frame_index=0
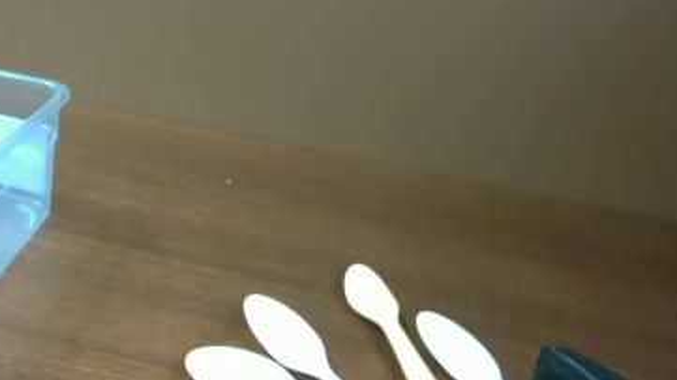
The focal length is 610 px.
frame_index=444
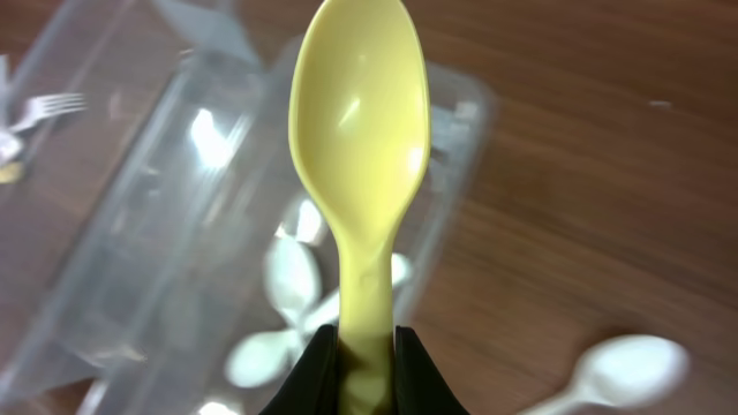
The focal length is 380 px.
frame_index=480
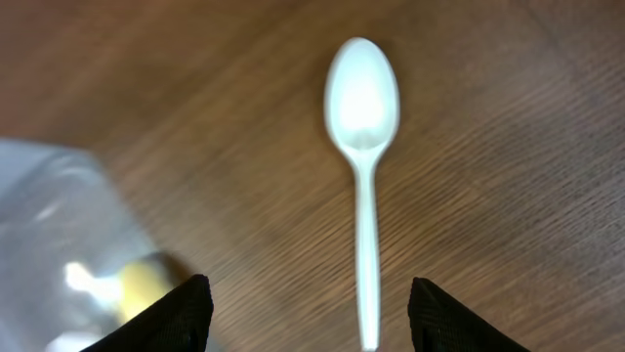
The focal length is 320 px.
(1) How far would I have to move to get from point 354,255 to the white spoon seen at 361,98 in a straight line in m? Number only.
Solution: 0.087
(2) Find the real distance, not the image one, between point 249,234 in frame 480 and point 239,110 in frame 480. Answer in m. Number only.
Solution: 0.073
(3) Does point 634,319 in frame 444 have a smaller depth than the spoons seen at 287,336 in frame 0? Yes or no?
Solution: yes
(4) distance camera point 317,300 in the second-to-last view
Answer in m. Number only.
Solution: 0.289
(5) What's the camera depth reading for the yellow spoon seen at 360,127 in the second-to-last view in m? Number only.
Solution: 0.089
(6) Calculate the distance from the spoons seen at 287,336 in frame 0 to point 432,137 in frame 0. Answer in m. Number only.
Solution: 0.315
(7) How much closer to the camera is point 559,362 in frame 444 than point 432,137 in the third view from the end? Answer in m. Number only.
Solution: 0.381
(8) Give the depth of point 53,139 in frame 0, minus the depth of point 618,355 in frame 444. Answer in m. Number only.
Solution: 0.146
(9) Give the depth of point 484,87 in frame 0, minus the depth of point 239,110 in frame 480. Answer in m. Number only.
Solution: 0.423
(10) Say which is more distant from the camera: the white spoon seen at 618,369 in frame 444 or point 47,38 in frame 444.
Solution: point 47,38 in frame 444
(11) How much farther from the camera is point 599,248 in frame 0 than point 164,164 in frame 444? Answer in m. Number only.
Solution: 0.256
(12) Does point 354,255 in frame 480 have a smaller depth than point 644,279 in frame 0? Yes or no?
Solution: yes
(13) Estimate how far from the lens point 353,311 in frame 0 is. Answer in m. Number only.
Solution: 0.428
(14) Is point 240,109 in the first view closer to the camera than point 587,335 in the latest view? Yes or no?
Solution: no
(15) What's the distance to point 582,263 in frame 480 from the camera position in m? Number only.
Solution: 0.161
